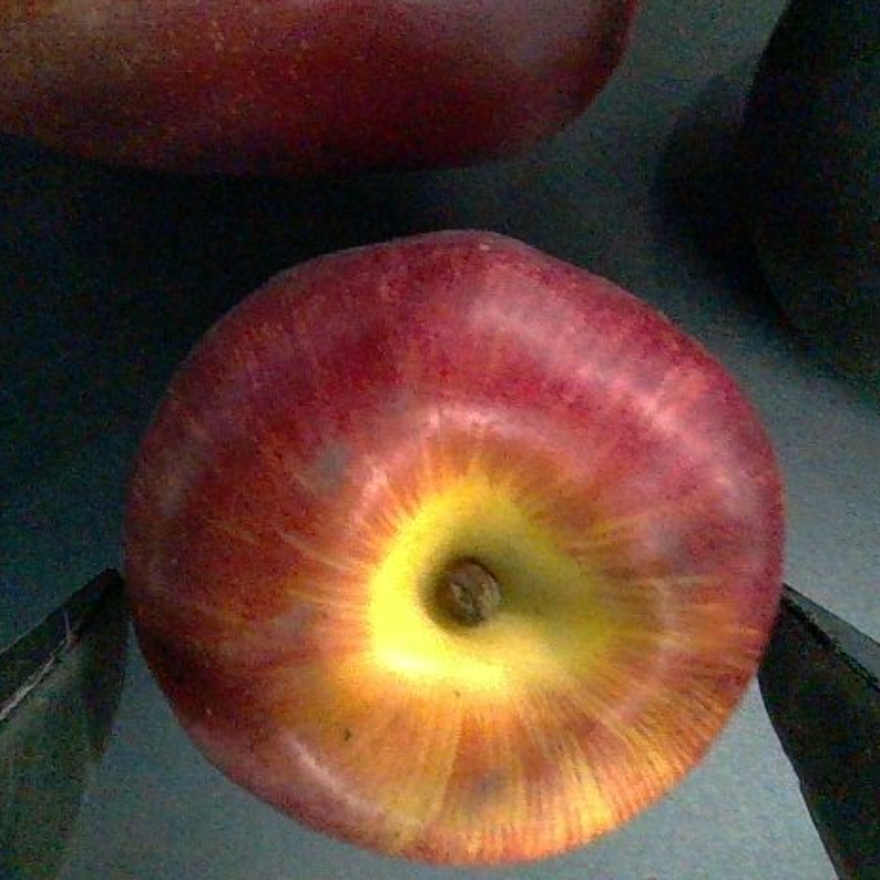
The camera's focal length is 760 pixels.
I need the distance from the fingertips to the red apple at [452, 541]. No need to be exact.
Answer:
1 in
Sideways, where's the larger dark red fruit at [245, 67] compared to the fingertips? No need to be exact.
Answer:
left by 1 in
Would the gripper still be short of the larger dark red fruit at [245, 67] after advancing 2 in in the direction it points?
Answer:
no
